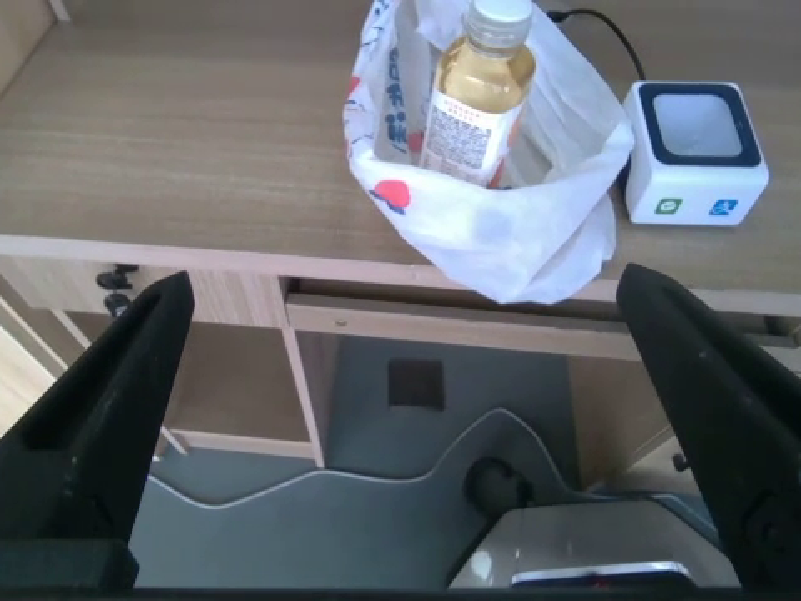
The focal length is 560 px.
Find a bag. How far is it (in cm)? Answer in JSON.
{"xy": [516, 241], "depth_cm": 39.5}
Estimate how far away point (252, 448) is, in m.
1.068
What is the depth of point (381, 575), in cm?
98.7
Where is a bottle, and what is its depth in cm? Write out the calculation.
Position in the image: (483, 75)
Edges: (436, 72), (524, 98)
Size in the image = sqrt((524 - 436)^2 + (98 - 72)^2) = 92 px
Real size ≈ 6.2 cm
Distance = focal length * real size / size in the image = 560 * 6.2 / 92 = 37.7 cm
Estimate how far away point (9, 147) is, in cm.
53.8
